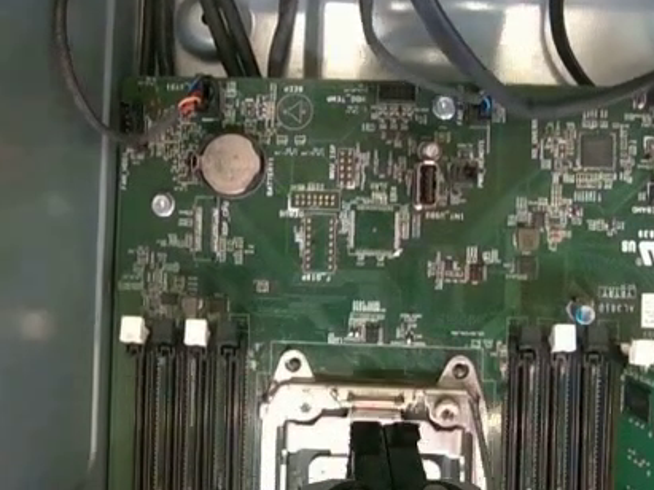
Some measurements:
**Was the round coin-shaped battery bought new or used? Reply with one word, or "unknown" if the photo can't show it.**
Unknown

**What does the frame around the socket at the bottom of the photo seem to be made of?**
It seems to be made of silver-coloured metal.

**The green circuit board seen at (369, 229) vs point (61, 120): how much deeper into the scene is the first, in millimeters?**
31 millimetres

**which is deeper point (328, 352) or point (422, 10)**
point (328, 352)

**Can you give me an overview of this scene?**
A green circuit board is mounted inside a metal case, with dark cables running across the top. A round silver battery and many small components sit on the board, and long dark slots stand on both sides of a metal socket frame. Black gripper fingers reach in over the socket at the bottom.

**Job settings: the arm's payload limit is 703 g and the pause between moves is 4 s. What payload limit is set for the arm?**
The payload limit is set to 703 g.

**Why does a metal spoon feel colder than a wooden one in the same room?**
Metal conducts heat away from your hand faster than wood does.

